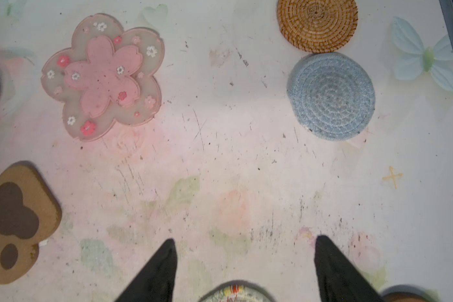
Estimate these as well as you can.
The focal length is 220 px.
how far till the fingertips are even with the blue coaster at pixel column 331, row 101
Roughly 20.1 cm ahead of the tips.
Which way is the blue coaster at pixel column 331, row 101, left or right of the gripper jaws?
right
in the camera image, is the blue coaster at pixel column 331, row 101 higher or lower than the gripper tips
The blue coaster at pixel column 331, row 101 is higher in the camera image.
